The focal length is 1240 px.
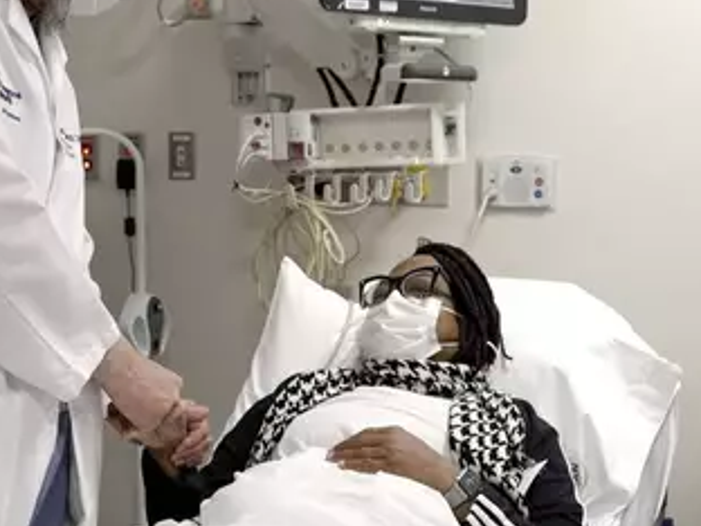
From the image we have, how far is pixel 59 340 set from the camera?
135 centimetres

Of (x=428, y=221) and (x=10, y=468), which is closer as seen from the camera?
(x=10, y=468)

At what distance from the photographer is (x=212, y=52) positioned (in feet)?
10.0

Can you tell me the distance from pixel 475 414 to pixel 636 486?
37 centimetres

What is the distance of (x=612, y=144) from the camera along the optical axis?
280cm

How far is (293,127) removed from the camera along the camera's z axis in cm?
280

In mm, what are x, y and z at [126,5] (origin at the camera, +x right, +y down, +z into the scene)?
(-566, -654, 3106)

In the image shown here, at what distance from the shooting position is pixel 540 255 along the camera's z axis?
2858 millimetres

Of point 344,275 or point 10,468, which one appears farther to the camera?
point 344,275

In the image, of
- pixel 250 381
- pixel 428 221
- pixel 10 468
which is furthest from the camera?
pixel 428 221

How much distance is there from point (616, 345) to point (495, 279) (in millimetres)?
322

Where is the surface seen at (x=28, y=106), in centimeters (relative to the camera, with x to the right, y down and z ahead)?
(-38, -19, 144)

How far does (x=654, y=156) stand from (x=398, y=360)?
3.17 ft

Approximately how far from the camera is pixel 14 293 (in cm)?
131

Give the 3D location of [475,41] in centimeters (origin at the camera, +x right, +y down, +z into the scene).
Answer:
(28, -50, 285)

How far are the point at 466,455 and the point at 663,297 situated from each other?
41.0 inches

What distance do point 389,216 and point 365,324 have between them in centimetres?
83

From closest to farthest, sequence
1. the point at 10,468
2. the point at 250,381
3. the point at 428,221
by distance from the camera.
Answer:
the point at 10,468, the point at 250,381, the point at 428,221

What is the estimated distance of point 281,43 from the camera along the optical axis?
2924 mm

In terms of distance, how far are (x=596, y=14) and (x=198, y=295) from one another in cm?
115

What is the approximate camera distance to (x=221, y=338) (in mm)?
3107

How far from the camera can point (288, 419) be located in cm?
208
